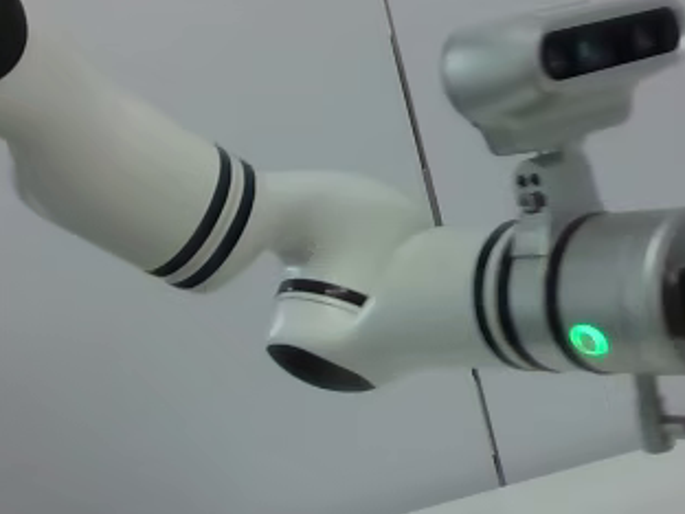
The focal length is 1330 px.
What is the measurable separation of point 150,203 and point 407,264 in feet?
0.374

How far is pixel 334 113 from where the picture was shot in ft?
2.763

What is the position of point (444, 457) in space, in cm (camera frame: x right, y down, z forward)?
(6.8, 13.4, 88.1)

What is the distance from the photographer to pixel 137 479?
0.863 metres

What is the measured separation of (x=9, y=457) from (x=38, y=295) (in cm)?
10.6

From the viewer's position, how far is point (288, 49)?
834 millimetres

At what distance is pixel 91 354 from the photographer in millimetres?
849

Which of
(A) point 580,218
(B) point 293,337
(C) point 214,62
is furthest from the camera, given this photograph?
(C) point 214,62

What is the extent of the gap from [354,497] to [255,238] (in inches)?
13.20

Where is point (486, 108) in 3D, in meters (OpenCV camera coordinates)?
(0.054, -0.055, 0.494)

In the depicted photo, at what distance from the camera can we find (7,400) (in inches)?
33.37

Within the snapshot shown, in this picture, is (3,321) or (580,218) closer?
(580,218)

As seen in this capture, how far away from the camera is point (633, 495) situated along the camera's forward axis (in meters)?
0.813

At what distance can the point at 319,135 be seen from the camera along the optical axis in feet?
2.766

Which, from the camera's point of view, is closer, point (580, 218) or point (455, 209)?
point (580, 218)

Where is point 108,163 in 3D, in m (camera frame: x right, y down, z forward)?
(-0.094, -0.038, 0.545)

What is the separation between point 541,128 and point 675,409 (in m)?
0.453

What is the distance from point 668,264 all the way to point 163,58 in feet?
1.445

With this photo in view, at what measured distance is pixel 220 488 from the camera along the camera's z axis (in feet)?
2.852

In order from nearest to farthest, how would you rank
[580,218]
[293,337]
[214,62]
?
[580,218] < [293,337] < [214,62]

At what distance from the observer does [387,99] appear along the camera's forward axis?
844mm

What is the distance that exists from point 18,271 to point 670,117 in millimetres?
429
